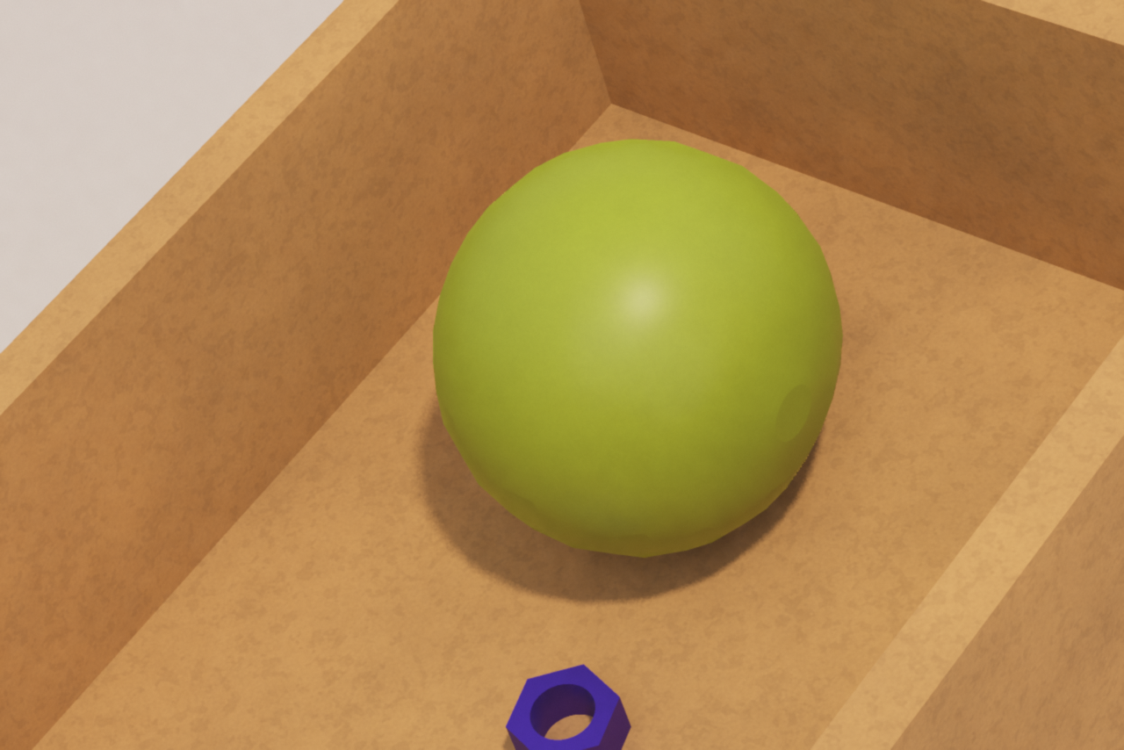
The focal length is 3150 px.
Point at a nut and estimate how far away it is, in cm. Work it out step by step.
Pixel: (564, 702)
Opposite edges: (515, 706), (623, 706)
Apparent size = 623 − 515 = 108 px
Real size ≈ 2.1 cm
Depth = focal length × real size ÷ apparent size = 3150 × 2.1 ÷ 108 = 61.2 cm
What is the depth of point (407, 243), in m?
0.667
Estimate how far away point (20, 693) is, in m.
0.617
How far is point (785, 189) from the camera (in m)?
0.678
